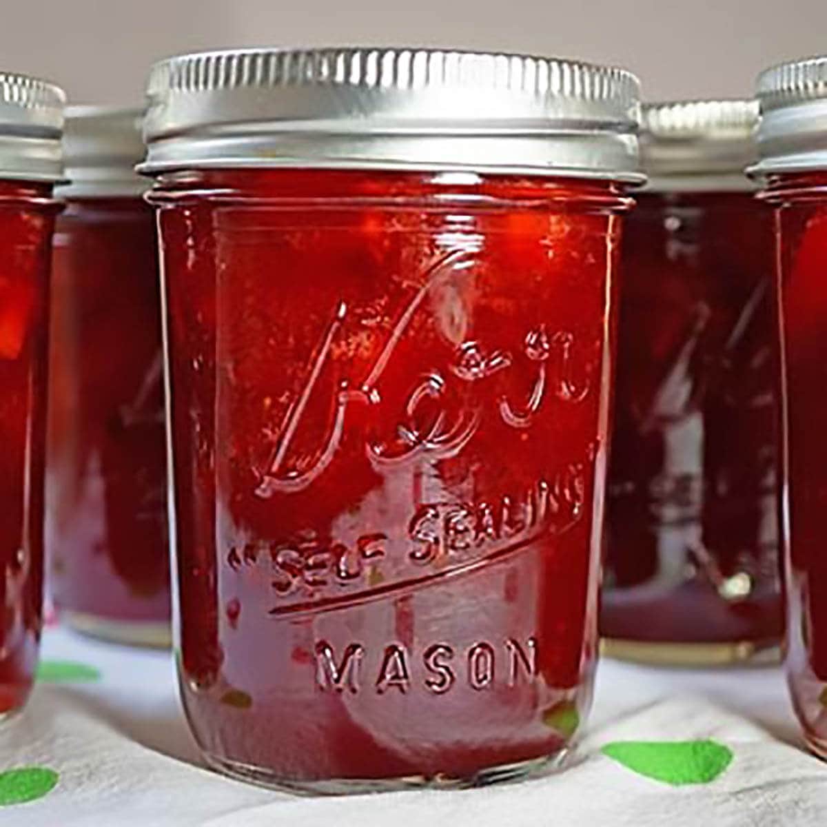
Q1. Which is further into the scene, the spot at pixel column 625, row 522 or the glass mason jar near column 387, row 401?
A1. The spot at pixel column 625, row 522

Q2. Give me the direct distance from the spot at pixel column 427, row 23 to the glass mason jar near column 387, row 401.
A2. 17.3 centimetres

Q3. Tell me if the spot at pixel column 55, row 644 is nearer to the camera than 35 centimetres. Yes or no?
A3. No

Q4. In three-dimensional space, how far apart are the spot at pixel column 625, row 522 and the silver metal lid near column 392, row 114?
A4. 12.0 centimetres

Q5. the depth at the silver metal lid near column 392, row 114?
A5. 37.7 centimetres

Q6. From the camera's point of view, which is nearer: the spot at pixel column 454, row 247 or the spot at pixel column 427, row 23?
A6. The spot at pixel column 454, row 247

